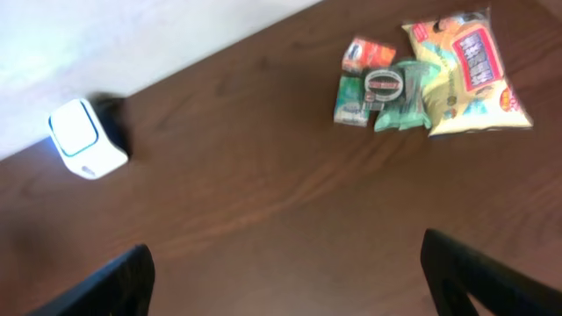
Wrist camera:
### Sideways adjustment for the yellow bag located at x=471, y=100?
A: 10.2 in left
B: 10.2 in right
B

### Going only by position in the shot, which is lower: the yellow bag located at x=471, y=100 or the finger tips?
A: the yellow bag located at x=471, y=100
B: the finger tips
B

